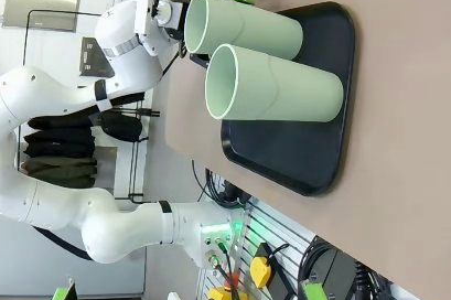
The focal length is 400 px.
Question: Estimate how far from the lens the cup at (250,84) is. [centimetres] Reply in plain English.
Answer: The cup at (250,84) is at a depth of 41.4 centimetres.

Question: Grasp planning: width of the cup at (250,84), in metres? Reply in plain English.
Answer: To fit around the cup at (250,84), the fingers should spread 0.072 metres.

